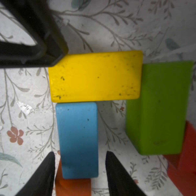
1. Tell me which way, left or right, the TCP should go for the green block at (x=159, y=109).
right
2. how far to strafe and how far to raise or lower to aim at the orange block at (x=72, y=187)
left 0.008 m and down 0.011 m
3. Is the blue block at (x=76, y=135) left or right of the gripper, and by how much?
left 0.004 m
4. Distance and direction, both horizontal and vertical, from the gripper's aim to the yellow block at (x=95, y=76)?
right 0.008 m and up 0.068 m
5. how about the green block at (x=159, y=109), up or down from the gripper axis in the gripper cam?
up
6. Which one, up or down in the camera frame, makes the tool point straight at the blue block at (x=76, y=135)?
up
